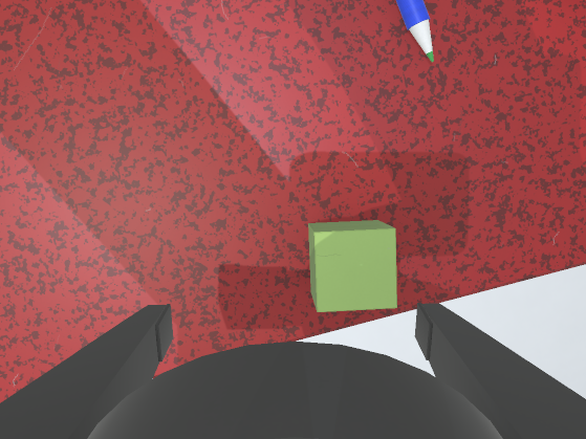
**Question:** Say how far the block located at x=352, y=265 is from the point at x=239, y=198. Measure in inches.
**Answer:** Roughly 2.3 inches.

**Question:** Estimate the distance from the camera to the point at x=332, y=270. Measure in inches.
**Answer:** Looks like 6.9 inches.

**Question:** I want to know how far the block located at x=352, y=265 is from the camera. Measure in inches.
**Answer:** It's about 6.9 inches away.

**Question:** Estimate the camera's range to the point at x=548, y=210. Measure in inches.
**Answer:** It's about 8.2 inches away.

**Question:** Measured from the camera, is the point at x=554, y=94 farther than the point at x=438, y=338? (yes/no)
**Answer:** yes

